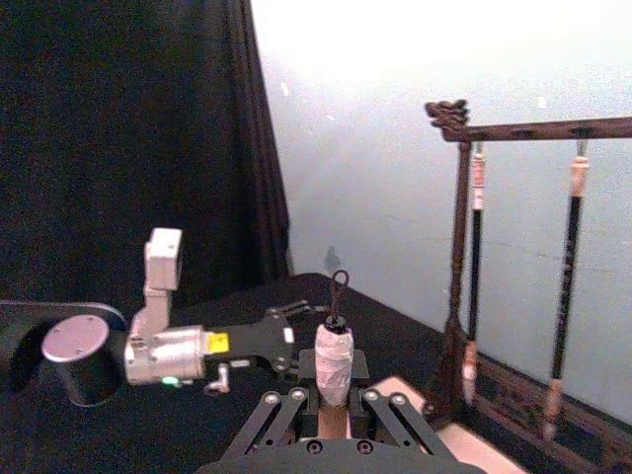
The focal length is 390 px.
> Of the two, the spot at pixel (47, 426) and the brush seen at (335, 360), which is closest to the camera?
brush seen at (335, 360)
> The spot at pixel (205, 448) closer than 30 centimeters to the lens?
No.
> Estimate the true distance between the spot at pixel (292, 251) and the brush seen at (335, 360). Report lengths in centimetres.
97.3
